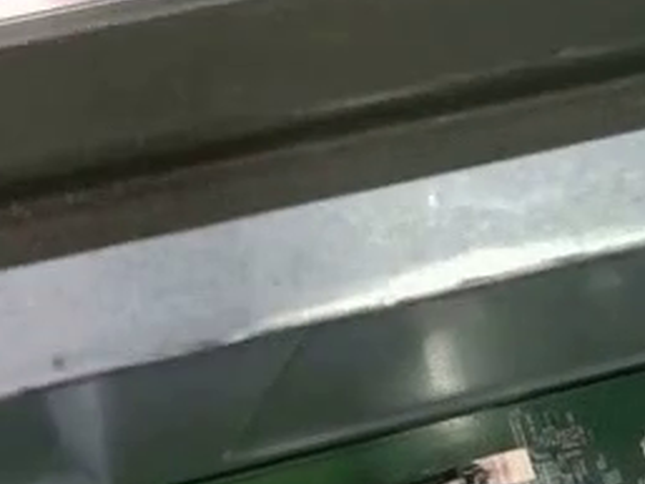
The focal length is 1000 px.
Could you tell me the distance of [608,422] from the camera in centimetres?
21.7

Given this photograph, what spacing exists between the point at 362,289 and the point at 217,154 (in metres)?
0.011

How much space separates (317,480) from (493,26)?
15.2 centimetres

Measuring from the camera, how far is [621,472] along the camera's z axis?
214 mm

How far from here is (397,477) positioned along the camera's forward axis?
7.99 inches

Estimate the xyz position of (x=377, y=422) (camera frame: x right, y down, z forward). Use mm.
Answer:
(11, 36, 199)

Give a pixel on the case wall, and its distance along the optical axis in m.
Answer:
[141, 329], 0.051 m

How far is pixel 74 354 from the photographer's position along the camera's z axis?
5.0cm

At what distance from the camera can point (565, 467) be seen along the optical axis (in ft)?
0.696

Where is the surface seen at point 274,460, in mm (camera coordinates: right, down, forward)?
(-9, 43, 194)

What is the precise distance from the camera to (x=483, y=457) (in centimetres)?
20.8

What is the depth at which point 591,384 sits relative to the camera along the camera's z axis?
0.716ft

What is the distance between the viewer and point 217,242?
5.3 centimetres

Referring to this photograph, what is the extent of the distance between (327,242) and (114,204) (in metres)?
0.012
